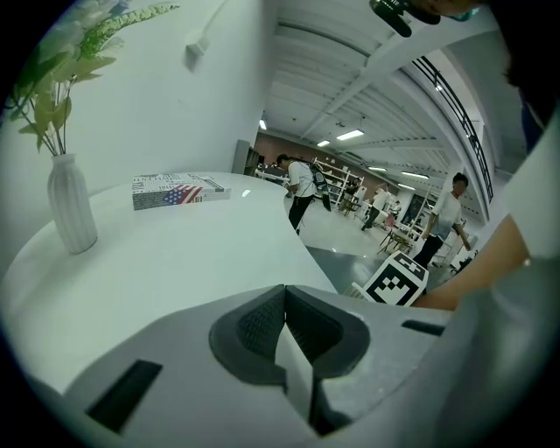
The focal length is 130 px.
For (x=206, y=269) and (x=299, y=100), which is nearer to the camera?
(x=206, y=269)

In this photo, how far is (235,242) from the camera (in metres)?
0.217

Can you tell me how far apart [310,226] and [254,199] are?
2.553m

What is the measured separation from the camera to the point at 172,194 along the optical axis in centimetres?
24.4

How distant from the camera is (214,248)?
0.617 feet

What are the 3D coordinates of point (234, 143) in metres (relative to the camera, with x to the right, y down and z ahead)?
(-0.463, -0.787, 1.157)

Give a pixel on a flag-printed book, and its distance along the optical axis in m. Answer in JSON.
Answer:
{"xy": [179, 192], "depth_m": 0.256}

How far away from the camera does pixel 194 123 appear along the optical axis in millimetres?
497

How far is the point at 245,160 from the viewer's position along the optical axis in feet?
4.266

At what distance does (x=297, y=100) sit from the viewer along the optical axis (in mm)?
2418

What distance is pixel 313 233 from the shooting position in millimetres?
2634

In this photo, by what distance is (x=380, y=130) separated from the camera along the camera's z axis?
2413mm

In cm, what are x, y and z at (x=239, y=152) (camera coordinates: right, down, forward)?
(-44.5, -73.2, 126.0)

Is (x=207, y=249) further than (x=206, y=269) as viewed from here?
Yes

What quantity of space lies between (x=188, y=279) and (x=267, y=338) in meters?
0.111

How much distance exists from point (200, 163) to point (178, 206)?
1.999ft

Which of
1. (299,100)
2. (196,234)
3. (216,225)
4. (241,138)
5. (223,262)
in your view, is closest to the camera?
(223,262)

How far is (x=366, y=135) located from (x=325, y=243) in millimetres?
3297
